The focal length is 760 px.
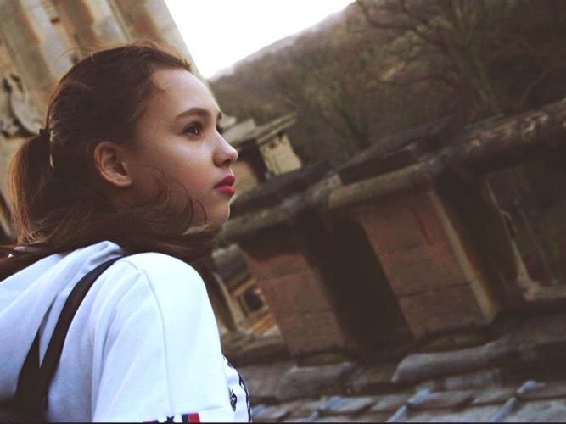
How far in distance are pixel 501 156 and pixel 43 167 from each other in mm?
2658

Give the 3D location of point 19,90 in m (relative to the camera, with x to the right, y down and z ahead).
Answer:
(-4.46, -2.07, 12.87)

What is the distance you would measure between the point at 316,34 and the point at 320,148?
10.3 m

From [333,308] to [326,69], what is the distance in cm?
1507

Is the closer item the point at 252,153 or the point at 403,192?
the point at 403,192

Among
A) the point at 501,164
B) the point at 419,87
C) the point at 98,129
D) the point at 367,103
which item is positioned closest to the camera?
the point at 98,129

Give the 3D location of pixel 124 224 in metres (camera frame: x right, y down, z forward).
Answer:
(-0.21, 0.02, 1.00)

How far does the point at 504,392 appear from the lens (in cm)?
348

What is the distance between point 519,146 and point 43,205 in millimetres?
2620

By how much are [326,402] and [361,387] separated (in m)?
0.23

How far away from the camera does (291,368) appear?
193 inches

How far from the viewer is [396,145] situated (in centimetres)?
385

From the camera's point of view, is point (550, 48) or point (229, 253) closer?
point (550, 48)

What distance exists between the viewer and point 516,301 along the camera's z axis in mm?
3864

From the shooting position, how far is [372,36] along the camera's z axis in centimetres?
888

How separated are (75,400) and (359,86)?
18.2m

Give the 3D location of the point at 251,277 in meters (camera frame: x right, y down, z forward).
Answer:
(-0.43, 0.90, 10.38)

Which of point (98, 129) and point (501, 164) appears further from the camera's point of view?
point (501, 164)

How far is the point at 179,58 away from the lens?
1.24 m

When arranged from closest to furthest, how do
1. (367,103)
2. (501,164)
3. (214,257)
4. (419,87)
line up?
(501,164), (214,257), (419,87), (367,103)

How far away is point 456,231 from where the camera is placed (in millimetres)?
3858

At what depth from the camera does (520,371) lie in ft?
11.6

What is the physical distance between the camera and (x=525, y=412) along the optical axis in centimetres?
321
